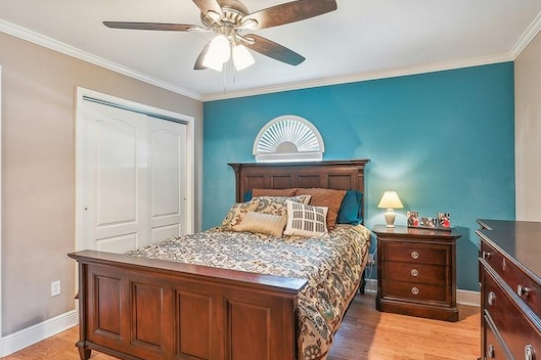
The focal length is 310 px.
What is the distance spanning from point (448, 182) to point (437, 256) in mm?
810

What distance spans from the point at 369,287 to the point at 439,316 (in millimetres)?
793

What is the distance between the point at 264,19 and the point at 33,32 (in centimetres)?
199

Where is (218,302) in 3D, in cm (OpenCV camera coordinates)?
(-28, 65, 166)

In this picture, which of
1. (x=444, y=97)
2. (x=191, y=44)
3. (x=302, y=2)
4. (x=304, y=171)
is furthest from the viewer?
(x=304, y=171)

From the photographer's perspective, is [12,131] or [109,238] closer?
[12,131]

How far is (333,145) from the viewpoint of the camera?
362 cm

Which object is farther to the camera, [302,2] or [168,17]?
[168,17]

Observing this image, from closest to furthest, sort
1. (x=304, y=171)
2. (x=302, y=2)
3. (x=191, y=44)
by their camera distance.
(x=302, y=2)
(x=191, y=44)
(x=304, y=171)

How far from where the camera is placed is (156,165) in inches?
147

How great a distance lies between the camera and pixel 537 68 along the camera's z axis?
2334 mm

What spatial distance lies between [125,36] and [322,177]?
7.81 feet

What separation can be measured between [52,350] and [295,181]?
2679 millimetres

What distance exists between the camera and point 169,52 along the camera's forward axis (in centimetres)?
284

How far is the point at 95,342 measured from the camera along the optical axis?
2102 mm

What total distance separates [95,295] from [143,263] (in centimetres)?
55

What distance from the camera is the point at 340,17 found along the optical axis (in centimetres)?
219

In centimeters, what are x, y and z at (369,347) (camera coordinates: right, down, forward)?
(75, 126, 233)

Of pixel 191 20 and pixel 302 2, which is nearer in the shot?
pixel 302 2

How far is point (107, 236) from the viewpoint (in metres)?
3.15

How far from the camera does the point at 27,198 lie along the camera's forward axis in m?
2.46

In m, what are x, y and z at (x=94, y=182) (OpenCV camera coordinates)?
(-1.70, 0.02, 3.01)

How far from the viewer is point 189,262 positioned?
1985 mm
